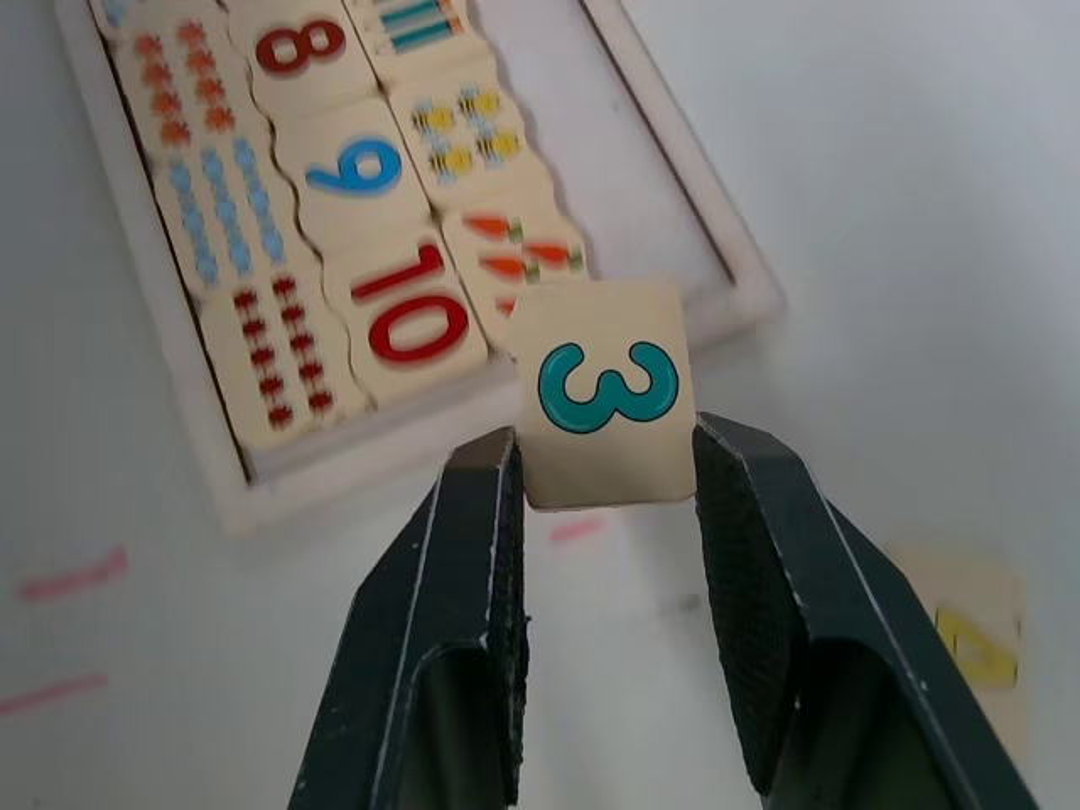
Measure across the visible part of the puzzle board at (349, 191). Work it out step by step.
Physical span ≈ 13.1 cm
Edge pixels: (137, 271), (657, 76)
Span in the image = √((657 - 137)² + (271 - 76)²) = 555 px
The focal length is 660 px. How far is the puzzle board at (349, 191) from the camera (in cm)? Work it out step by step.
Distance = focal length · physical span / span in the image = 660 · 13.1 / 555 = 15.6 cm
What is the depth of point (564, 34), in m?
0.163
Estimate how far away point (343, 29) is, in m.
0.160
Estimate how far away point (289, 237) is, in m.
0.148
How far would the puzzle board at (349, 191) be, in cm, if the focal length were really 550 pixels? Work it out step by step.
Distance = focal length · physical span / span in the image = 550 · 13.1 / 555 = 13.0 cm
